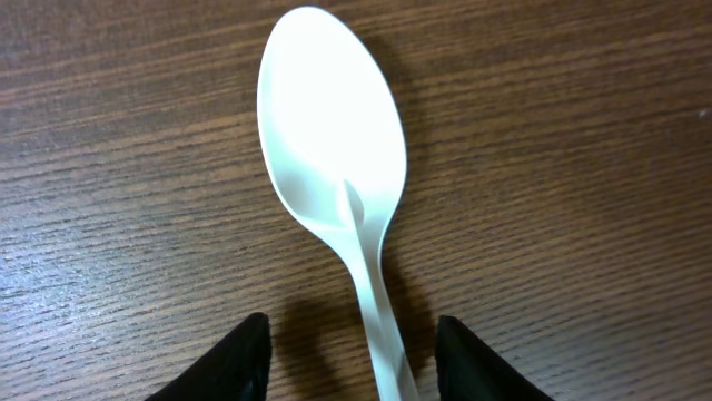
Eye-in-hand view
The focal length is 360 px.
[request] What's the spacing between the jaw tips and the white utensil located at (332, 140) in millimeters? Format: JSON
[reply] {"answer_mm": 52}
